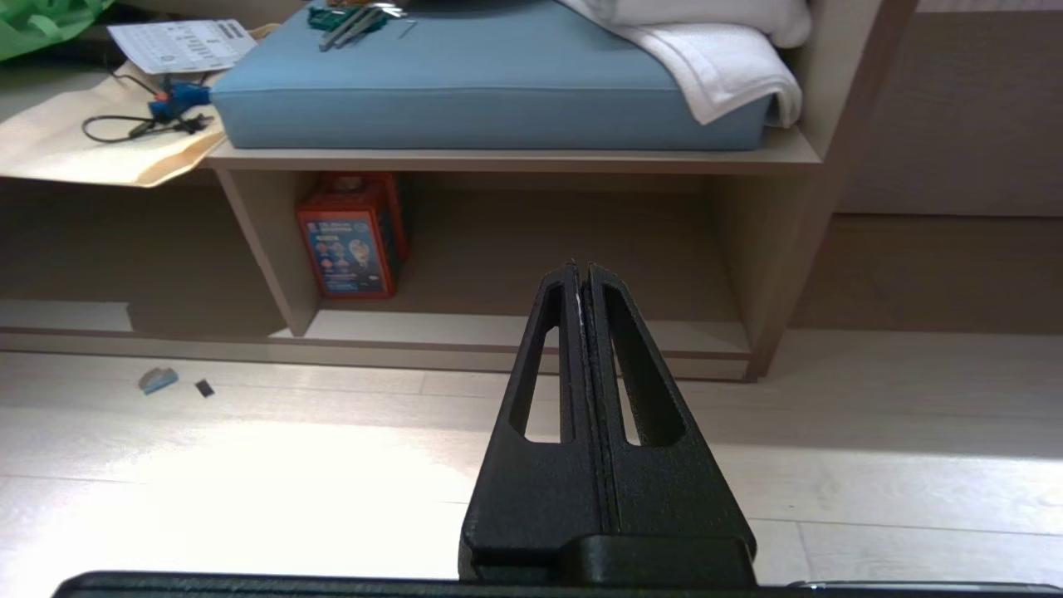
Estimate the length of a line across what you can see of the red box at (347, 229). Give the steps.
Actual span ≈ 19.5 cm
Edges: (339, 193), (363, 297)
Span in the image = √((363 - 339)² + (297 - 193)²) = 107 px
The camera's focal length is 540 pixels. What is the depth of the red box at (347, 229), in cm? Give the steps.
Depth = focal length × actual span / span in the image = 540 × 19.5 / 107 = 98.4 cm
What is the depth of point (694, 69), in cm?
63.7
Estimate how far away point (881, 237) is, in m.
1.216
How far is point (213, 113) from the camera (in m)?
0.799
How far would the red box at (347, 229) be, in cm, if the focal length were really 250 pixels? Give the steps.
Depth = focal length × actual span / span in the image = 250 × 19.5 / 107 = 45.6 cm
